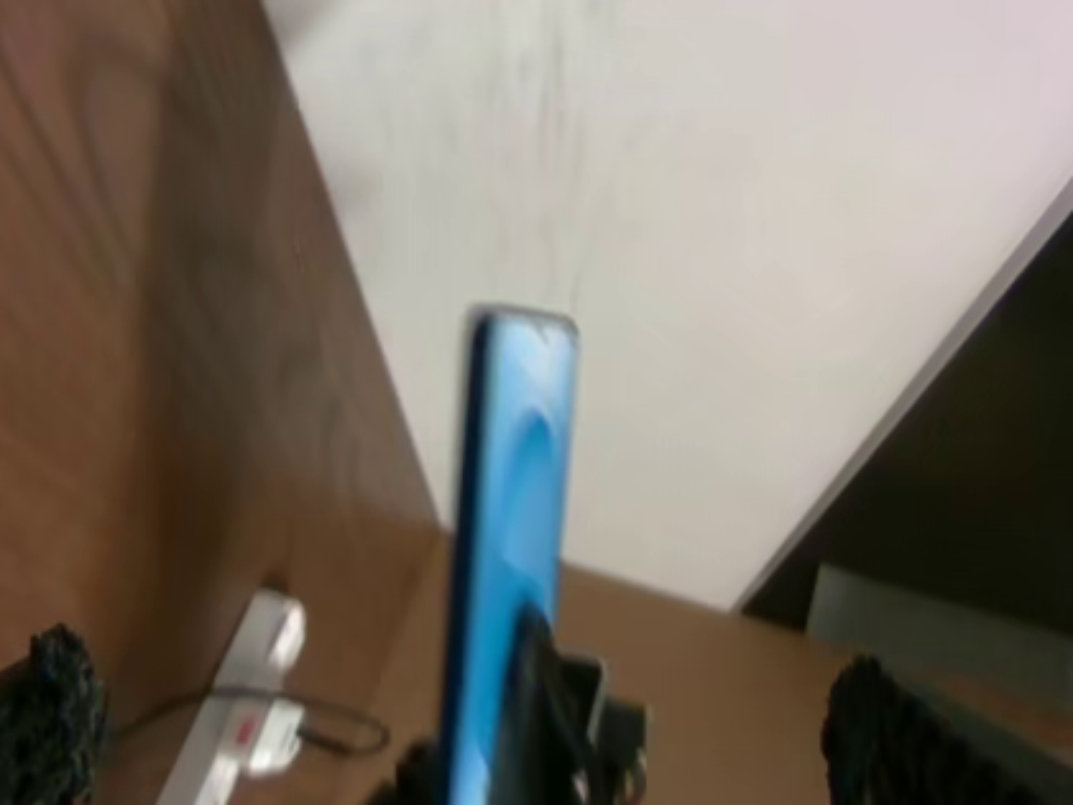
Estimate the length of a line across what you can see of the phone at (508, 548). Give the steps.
Real size ≈ 13.8 cm
Endpoints: (489, 804), (526, 310)
Apparent size = sqrt((526 - 489)^2 + (804 - 310)^2) = 495 px
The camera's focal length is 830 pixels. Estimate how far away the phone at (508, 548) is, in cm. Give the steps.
Depth = focal length * real size / apparent size = 830 * 13.8 / 495 = 23.1 cm
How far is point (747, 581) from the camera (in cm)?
84.9
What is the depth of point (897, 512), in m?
0.843
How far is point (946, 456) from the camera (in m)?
0.783
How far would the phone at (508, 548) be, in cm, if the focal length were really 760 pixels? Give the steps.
Depth = focal length * real size / apparent size = 760 * 13.8 / 495 = 21.2 cm
